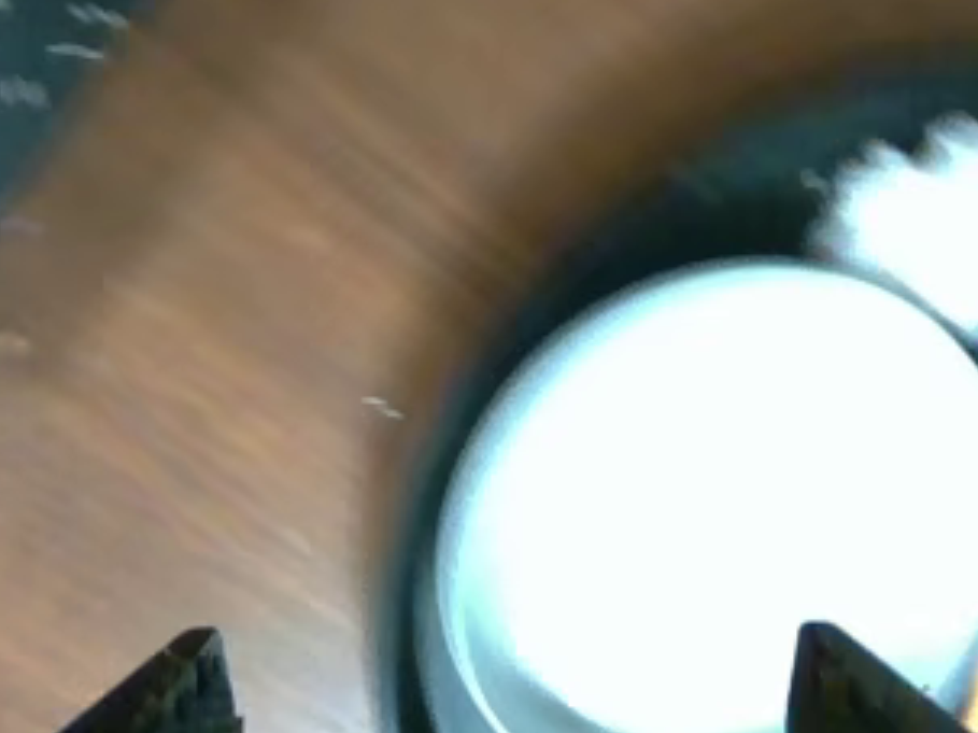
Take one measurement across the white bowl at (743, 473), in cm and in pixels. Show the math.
Actual size ≈ 18.7 cm
Edges: (478, 703), (976, 368)
Size in the image = √((976 - 478)² + (703 - 368)²) = 600 px
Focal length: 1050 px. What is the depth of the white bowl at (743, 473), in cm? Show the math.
Depth = focal length · actual size / size in the image = 1050 · 18.7 / 600 = 32.7 cm
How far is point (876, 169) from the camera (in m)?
0.318
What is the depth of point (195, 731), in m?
0.085
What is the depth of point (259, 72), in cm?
28.9
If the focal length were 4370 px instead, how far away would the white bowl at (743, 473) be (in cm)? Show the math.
Depth = focal length · actual size / size in the image = 4370 · 18.7 / 600 = 136.2 cm
